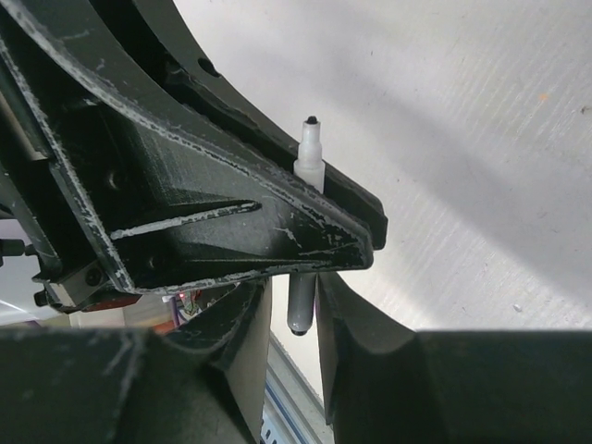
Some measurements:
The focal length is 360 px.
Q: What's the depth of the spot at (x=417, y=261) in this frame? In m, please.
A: 0.205 m
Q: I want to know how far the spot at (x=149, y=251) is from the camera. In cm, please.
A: 12.3 cm
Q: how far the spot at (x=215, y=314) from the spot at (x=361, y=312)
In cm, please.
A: 3.6 cm
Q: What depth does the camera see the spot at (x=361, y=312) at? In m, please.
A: 0.090 m
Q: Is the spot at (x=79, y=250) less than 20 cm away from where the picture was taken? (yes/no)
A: yes
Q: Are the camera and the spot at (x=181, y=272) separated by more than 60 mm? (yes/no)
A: yes
